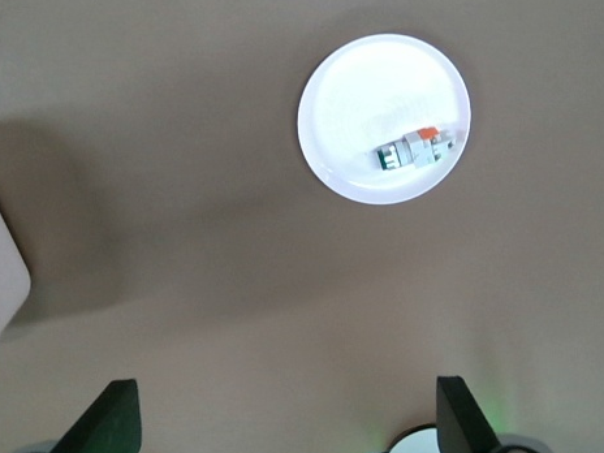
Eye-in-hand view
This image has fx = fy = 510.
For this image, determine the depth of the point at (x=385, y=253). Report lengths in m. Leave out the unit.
0.614
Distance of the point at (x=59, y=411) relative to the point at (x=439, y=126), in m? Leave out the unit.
0.646
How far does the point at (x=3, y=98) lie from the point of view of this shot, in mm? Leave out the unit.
544
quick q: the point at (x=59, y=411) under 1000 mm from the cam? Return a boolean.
true
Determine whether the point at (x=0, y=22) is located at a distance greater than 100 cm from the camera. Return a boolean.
false
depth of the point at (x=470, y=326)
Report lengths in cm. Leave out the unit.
65.9
